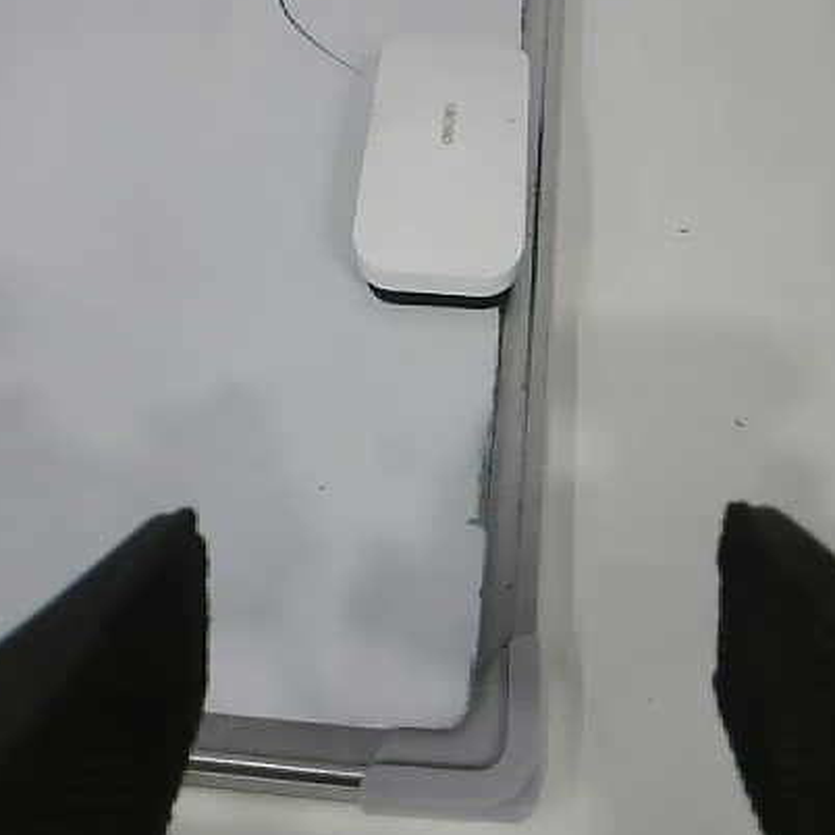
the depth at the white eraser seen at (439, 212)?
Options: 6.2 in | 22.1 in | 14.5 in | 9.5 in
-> 14.5 in
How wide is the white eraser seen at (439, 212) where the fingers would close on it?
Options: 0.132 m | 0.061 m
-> 0.061 m
